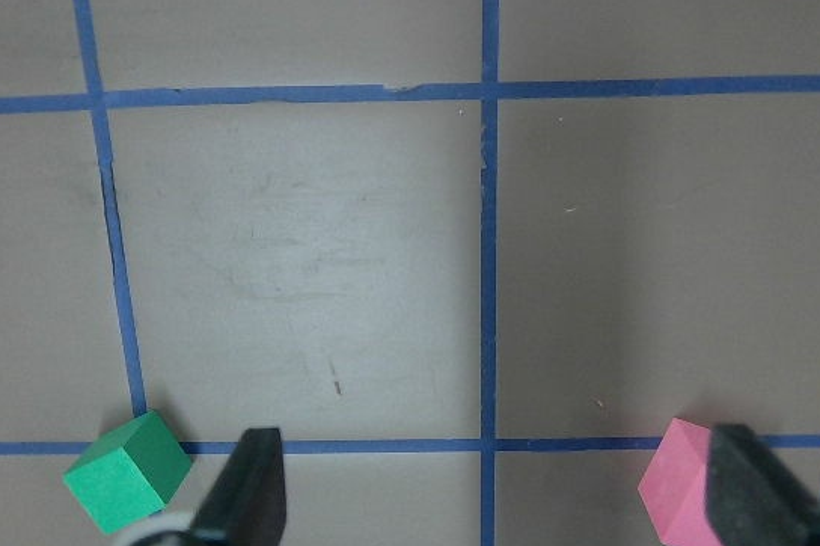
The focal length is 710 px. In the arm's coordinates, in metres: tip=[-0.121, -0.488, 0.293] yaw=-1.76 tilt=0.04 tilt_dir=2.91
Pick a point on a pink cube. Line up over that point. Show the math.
Pink cube: at (674, 483)
Going straight down, the gripper lands at: (472, 216)
Gap right in the image ≈ 0.125 m
Gap up in the image ≈ -0.165 m
Image right, in the arm's axes = (cos(yaw), sin(yaw)) = (cos(-1.76), sin(-1.76)) = (-0.188, -0.982)
Image up, in the arm's axes = (-sin(yaw), cos(yaw)) = (0.982, -0.188)
Move = gap right * image right + gap up * image up = 0.125 * (-0.188, -0.982) + (-0.165) * (0.982, -0.188) = (-0.186, -0.092) m
Goal = tip + move = (-0.121, -0.488) + (-0.186, -0.092) = (-0.307, -0.580) m
Distance to move = sqrt((-0.186)^2 + (-0.092)^2) = 0.208 m
Lined up to begin with (within 0.02 m)? 0.208 >= 0.02, so no
